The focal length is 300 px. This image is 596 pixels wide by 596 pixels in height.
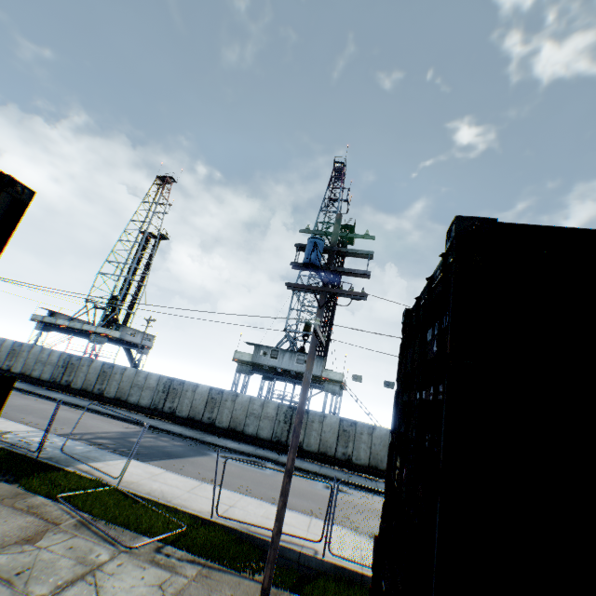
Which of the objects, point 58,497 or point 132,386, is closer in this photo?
point 58,497

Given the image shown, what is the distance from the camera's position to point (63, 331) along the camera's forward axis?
43.6 metres

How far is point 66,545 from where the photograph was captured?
7012 millimetres

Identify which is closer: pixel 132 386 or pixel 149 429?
pixel 149 429

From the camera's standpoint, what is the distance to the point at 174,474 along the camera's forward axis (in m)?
13.1

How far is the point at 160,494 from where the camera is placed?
427 inches

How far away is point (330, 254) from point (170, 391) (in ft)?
74.1

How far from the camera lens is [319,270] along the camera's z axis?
891cm

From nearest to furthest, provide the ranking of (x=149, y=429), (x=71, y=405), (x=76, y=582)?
(x=76, y=582), (x=149, y=429), (x=71, y=405)

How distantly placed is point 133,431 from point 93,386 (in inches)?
417

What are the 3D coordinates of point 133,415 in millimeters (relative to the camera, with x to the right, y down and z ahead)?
(-13151, 9426, 23844)

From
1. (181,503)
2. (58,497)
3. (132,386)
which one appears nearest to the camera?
(58,497)

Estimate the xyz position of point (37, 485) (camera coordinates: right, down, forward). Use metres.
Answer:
(-8.16, 5.88, 9.34)

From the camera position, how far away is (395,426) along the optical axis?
413 centimetres

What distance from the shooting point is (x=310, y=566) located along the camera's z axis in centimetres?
892

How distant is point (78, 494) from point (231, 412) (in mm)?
15077

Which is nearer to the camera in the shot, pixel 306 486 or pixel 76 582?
pixel 76 582

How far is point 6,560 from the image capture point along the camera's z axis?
6.16m

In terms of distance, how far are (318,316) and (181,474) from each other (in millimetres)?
11264

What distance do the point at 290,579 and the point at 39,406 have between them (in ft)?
72.6

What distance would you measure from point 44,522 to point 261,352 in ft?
69.6

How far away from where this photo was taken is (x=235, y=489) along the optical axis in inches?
531

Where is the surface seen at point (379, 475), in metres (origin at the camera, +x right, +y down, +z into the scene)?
(5.72, 12.46, 20.92)
